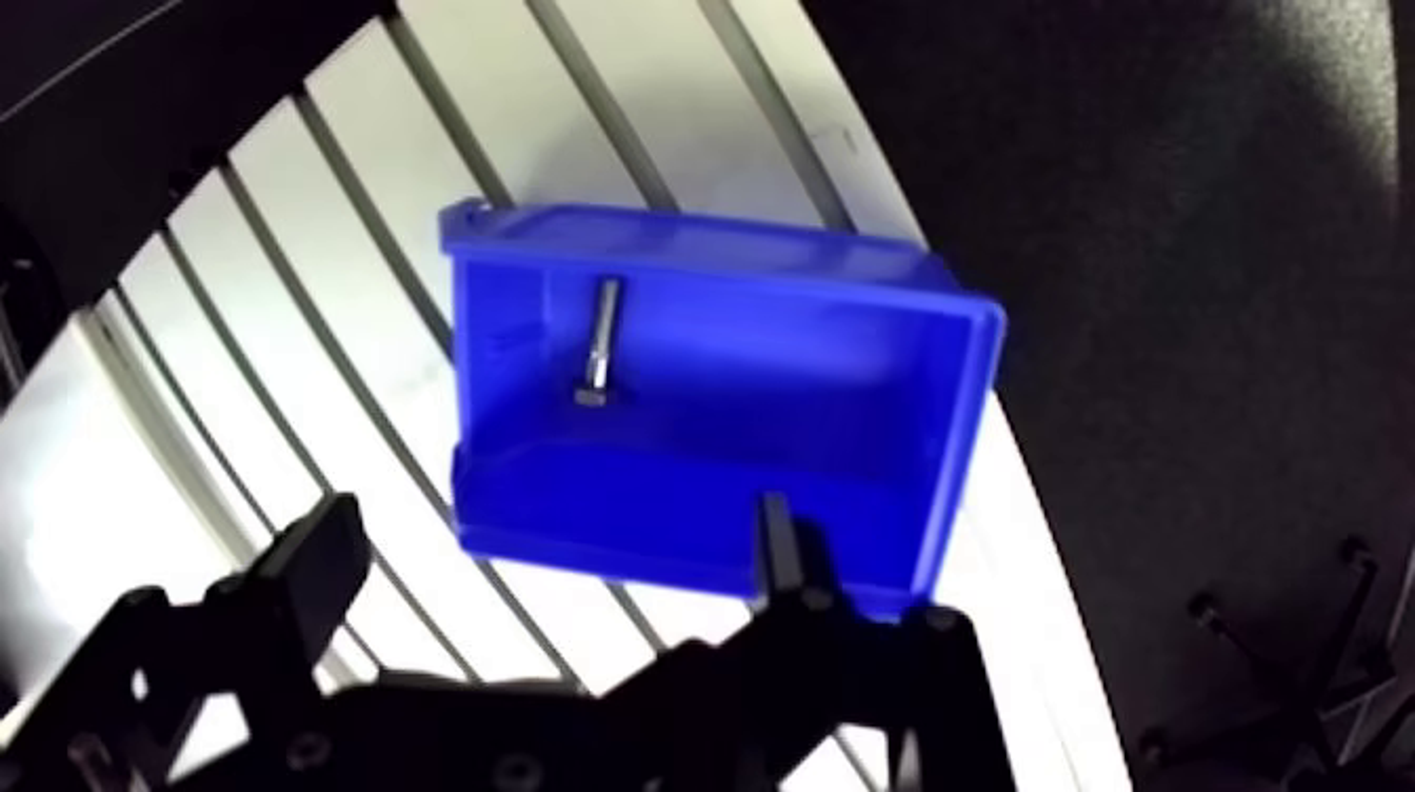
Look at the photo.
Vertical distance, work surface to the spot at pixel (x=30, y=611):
16 mm
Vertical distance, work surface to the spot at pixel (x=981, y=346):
73 mm
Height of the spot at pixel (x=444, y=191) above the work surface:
0 mm
